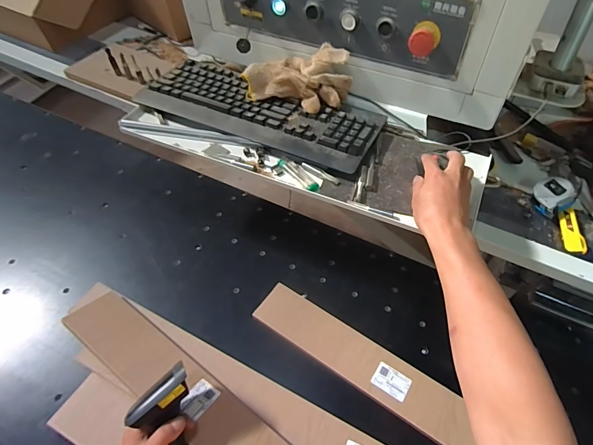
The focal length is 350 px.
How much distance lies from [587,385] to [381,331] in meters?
0.374

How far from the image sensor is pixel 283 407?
566 millimetres

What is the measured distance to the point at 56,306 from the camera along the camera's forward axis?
28.69 inches

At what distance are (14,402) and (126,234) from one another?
343 mm

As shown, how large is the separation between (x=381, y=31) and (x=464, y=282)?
1.400 feet

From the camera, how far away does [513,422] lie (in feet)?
0.960

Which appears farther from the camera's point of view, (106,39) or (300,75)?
(106,39)

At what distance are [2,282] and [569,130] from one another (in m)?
1.270

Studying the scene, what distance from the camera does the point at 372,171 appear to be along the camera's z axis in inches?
22.97

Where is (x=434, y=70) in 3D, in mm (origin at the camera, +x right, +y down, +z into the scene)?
(235, -257, 583)

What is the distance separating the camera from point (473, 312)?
1.190 ft

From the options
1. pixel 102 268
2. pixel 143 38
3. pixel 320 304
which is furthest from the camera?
pixel 143 38

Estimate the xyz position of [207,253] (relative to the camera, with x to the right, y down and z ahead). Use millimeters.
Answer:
(-183, 66, 784)

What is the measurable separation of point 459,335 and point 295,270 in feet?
1.351

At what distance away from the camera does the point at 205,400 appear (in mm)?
557

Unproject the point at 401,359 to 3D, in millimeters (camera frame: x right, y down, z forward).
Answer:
(185, 240, 593)

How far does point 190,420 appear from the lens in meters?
0.517

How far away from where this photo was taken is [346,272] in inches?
28.73

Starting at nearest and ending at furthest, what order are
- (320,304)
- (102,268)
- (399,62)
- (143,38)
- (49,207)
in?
(399,62)
(320,304)
(102,268)
(49,207)
(143,38)

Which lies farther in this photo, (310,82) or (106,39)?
(106,39)

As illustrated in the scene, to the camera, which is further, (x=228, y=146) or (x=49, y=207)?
(x=49, y=207)

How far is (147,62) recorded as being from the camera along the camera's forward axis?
83.9 cm

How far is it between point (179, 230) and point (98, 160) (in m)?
0.329
